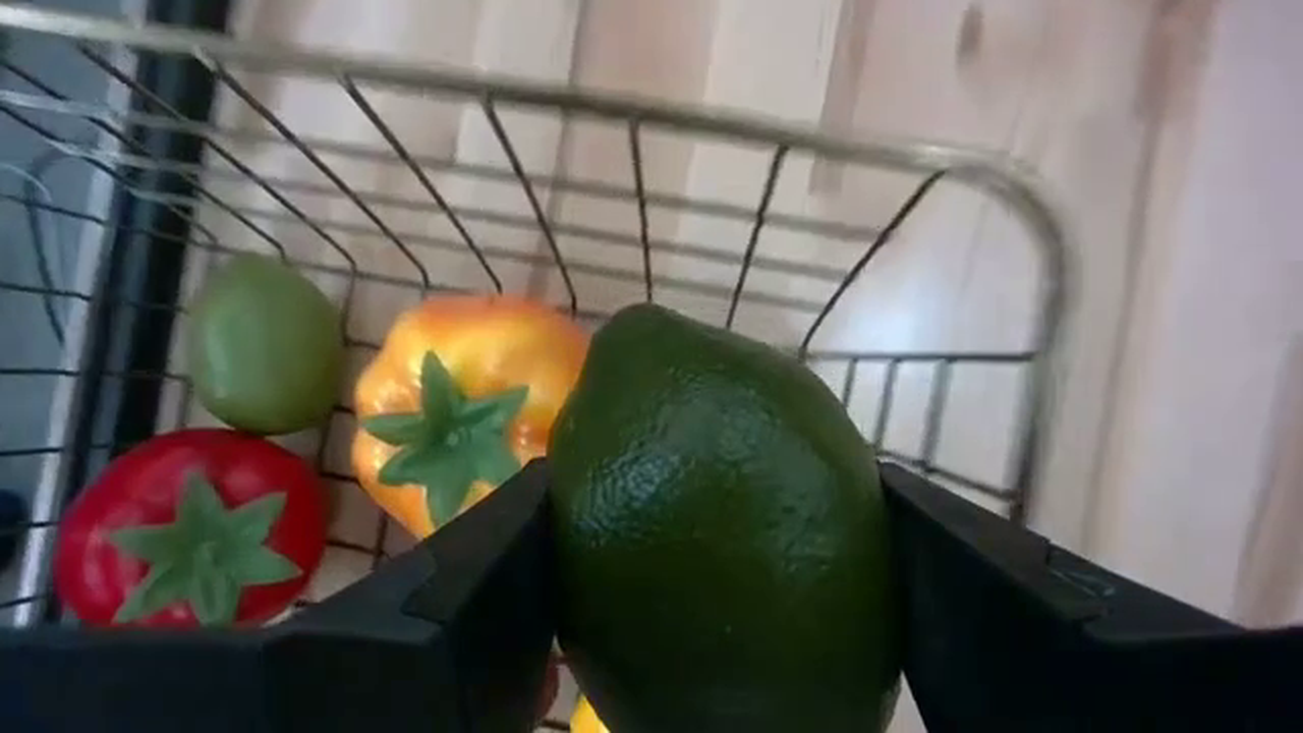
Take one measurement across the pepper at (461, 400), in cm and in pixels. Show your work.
Actual span ≈ 7.4 cm
Edge pixels: (388, 513), (527, 299)
Apparent span = √((527 − 388)² + (513 − 299)²) = 255 px
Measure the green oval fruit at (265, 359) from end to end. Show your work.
Actual span ≈ 5.9 cm
Edge pixels: (265, 257), (265, 432)
Apparent span = 432 − 257 = 175 px
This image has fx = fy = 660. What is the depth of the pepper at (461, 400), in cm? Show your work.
Distance = focal length × actual span ÷ apparent span = 660 × 7.4 ÷ 255 = 19.2 cm
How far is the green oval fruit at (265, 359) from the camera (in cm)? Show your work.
Distance = focal length × actual span ÷ apparent span = 660 × 5.9 ÷ 175 = 22.3 cm
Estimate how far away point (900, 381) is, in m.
0.240
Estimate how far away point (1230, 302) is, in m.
0.234
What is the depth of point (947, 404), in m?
0.239
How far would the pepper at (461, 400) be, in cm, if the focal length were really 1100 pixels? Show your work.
Distance = focal length × actual span ÷ apparent span = 1100 × 7.4 ÷ 255 = 31.9 cm
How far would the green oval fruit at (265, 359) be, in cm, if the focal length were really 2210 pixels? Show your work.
Distance = focal length × actual span ÷ apparent span = 2210 × 5.9 ÷ 175 = 74.5 cm
